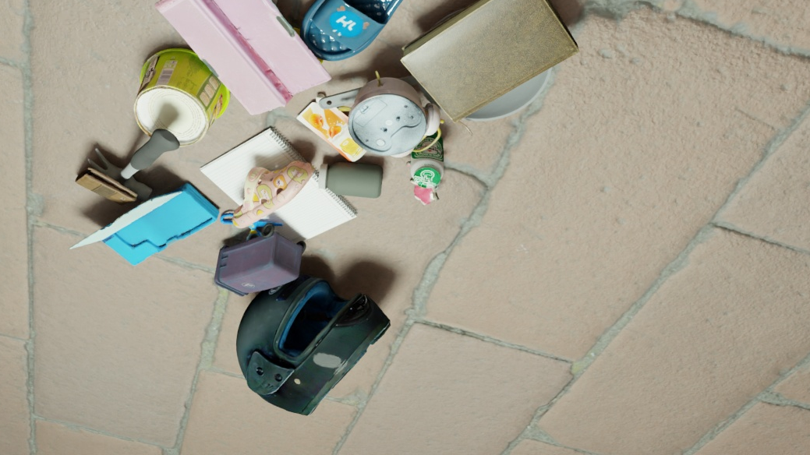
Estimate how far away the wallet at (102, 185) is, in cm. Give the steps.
Edge pixels: (79, 173), (135, 201)
Real size across the line of sight ~ 11.3 cm
Apparent size = sqrt((135 - 79)**2 + (201 - 173)**2) = 63 px
Focal length ~ 720 px
Depth = focal length * real size / apparent size = 720 * 11.3 / 63 = 129.1 cm
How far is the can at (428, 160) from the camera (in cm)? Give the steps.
Edge pixels: (426, 137), (426, 188)
Real size across the line of sight ~ 8.4 cm
Apparent size = 188 - 137 = 51 px
Depth = focal length * real size / apparent size = 720 * 8.4 / 51 = 118.6 cm
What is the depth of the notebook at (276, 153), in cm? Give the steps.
Edge pixels: (200, 168), (355, 217)
Real size across the line of sight ~ 29.7 cm
Apparent size = sqrt((355 - 200)**2 + (217 - 168)**2) = 163 px
Depth = focal length * real size / apparent size = 720 * 29.7 / 163 = 131.2 cm
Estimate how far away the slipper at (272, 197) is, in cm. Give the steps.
Edge pixels: (231, 220), (311, 165)
Real size across the line of sight ~ 17.0 cm
Apparent size = sqrt((311 - 231)**2 + (220 - 165)**2) = 97 px
Depth = focal length * real size / apparent size = 720 * 17.0 / 97 = 126.2 cm
